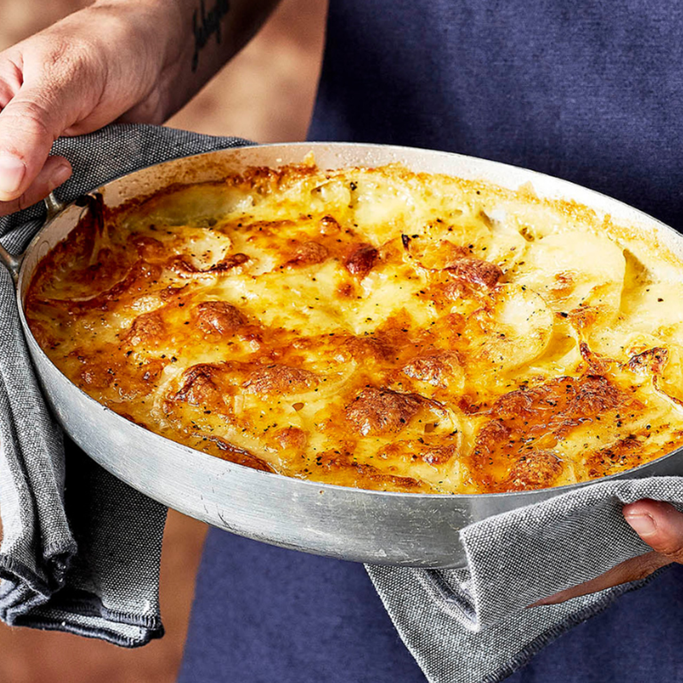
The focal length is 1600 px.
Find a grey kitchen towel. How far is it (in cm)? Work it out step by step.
Position in the image: (45, 473)
Edge pixels: (61, 141), (69, 629)
Size in pixels = √((69 - 61)² + (629 - 141)²) = 488 px
True size ≈ 23.9 cm
Depth = focal length · true size / size in pixels = 1600 · 23.9 / 488 = 78.4 cm
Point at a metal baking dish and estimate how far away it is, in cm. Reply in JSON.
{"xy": [343, 505], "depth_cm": 64.8}
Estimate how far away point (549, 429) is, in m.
0.74
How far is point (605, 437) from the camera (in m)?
0.74
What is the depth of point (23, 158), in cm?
76.4
